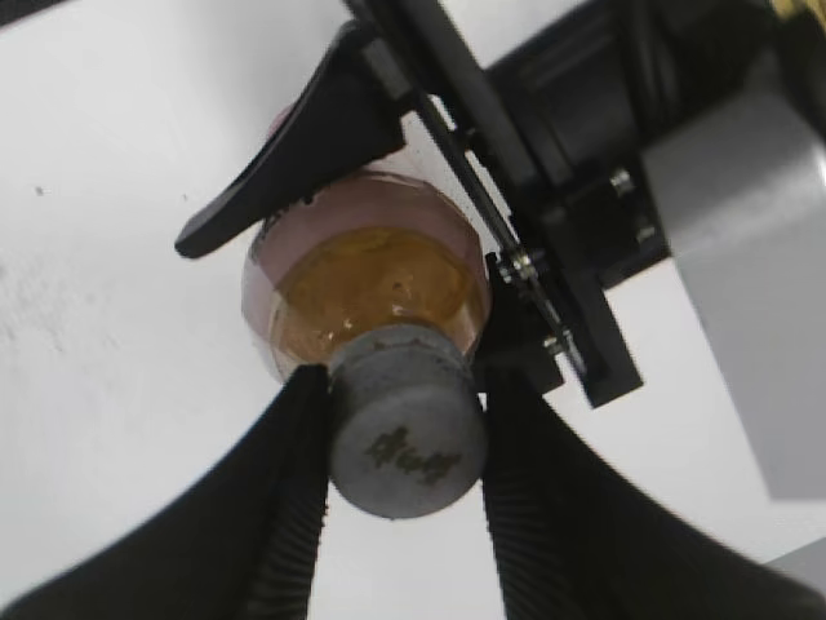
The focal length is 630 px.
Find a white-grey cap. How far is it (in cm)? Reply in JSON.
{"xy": [408, 452], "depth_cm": 10.3}
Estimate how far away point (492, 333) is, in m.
0.178
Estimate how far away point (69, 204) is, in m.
0.284
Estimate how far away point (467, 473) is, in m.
0.105
